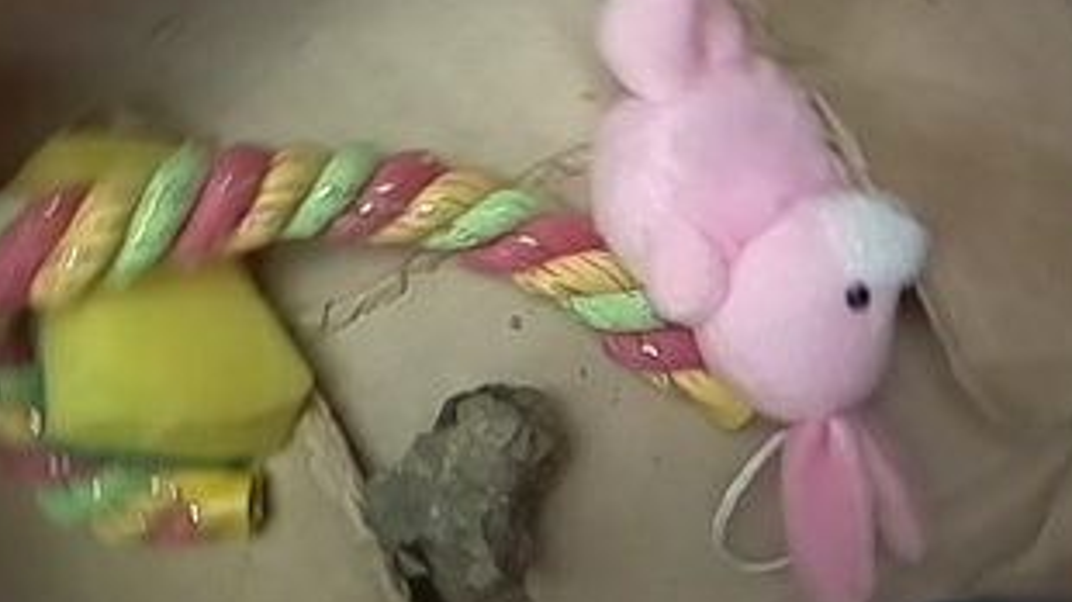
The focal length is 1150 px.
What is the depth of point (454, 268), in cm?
22.6
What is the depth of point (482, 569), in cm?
19.4
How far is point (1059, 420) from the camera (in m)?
0.20
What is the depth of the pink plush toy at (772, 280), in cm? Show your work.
Actual span ≈ 4.2 cm
Opposite edges: (672, 320), (917, 225)
Span in pixels = sqrt((917 - 672)^2 + (320 - 225)^2) = 263 px
Depth = focal length * actual span / span in pixels = 1150 * 4.2 / 263 = 18.4 cm
